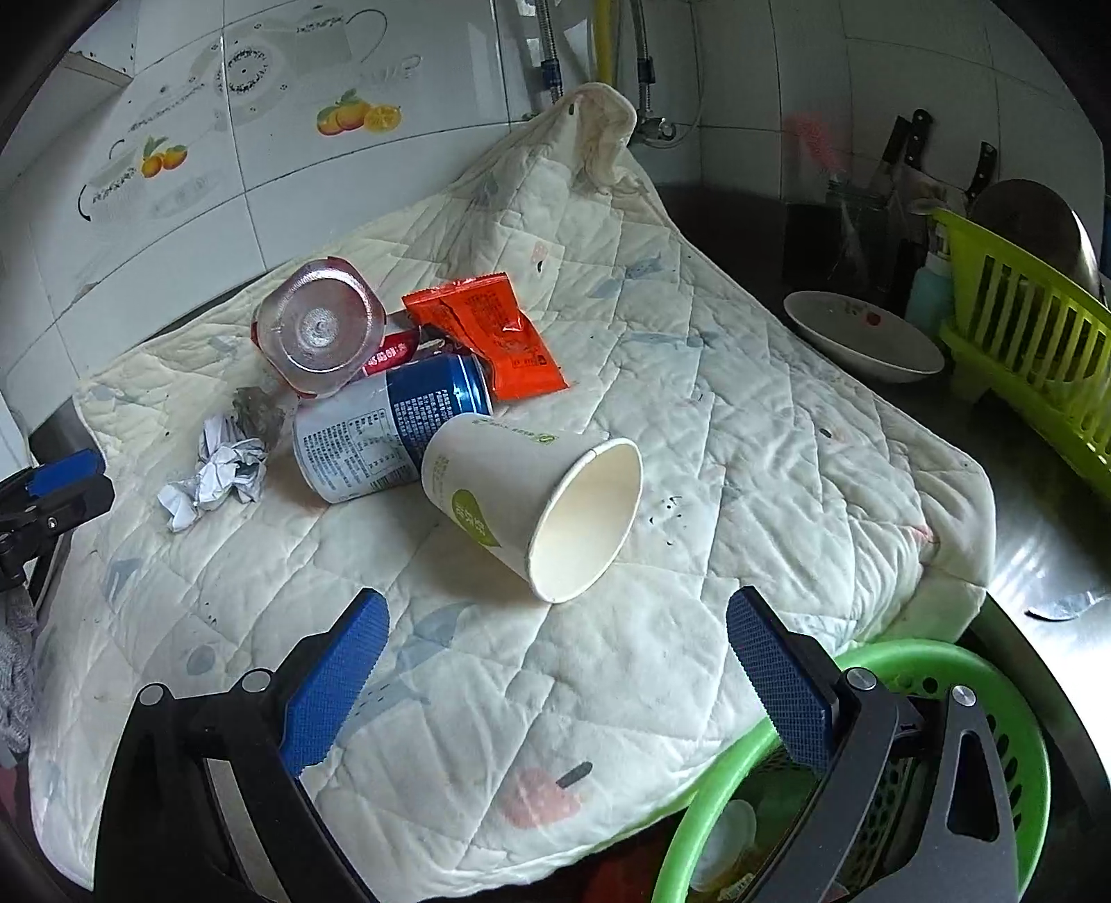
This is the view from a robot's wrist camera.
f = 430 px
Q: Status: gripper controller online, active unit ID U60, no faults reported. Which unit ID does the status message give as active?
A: The active unit ID is U60.
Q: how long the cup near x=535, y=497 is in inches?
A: 3.9 in
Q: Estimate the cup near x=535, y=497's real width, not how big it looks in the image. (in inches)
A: 2.2 in
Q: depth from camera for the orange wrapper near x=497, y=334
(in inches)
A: 11.5 in
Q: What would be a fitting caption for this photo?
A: A gripper faces a small pile of litter on a quilted cloth in a kitchen.
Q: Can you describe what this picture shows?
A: A gripper with blue pads reaches over a pale quilted cloth holding a paper cup, a drink can, crumpled paper and wrappers, with a green basket below and kitchenware by the tiled wall.
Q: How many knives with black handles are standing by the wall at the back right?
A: There are three black-handled knives.
